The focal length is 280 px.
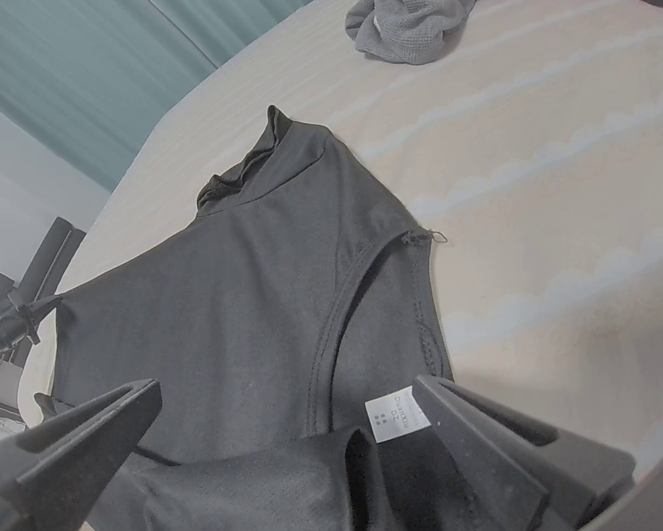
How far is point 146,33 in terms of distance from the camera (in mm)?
1000

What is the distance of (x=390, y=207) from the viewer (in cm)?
16.7

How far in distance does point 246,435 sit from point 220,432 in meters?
0.024

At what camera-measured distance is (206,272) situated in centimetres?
24.4

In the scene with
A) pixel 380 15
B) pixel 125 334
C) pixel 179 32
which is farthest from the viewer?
pixel 179 32

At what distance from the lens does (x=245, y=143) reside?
35.5cm

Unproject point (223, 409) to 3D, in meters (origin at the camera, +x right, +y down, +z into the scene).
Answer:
(-0.068, 0.097, 0.165)

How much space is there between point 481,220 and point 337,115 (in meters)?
0.190

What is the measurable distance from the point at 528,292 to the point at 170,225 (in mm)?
407

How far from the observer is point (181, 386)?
19.4 cm

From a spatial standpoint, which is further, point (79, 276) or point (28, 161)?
point (28, 161)

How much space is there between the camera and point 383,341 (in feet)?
0.468

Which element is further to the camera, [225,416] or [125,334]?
[125,334]

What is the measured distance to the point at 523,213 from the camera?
0.139 metres

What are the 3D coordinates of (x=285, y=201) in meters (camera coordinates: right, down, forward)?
(-0.039, -0.055, 0.234)

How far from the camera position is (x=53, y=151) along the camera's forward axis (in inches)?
60.70

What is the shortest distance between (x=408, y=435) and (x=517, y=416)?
2.46 inches

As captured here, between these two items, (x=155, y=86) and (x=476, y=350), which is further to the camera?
(x=155, y=86)

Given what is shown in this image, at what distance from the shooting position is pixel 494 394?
11.1 cm

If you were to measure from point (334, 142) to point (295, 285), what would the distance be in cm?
12.2

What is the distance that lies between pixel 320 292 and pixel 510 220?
11.5 cm

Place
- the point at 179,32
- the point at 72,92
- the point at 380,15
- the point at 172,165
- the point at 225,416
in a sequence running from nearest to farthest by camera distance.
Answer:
the point at 225,416 → the point at 380,15 → the point at 172,165 → the point at 179,32 → the point at 72,92

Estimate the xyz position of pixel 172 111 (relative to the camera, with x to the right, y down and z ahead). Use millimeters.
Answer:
(-781, -779, 1131)
